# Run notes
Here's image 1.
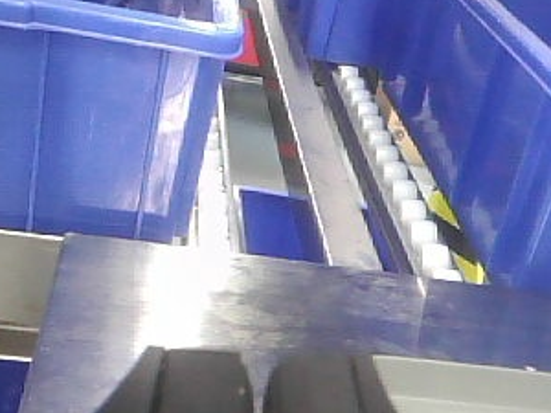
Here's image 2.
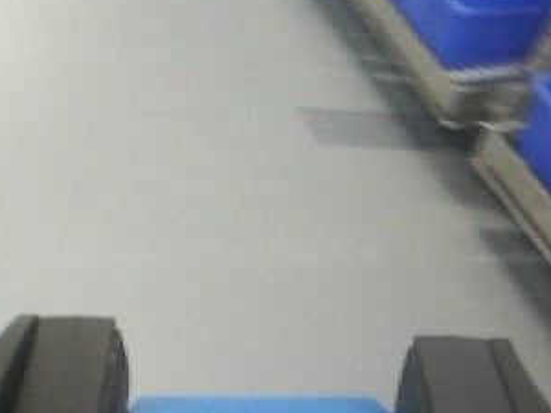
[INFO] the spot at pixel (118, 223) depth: 1558 mm
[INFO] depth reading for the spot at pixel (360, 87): 2022 mm
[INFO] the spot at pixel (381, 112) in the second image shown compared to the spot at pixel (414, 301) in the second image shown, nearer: the spot at pixel (414, 301) in the second image shown
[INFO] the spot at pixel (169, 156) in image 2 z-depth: 1662 mm
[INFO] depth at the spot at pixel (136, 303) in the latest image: 1447 mm
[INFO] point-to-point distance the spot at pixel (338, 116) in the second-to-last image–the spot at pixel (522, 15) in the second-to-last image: 219 mm
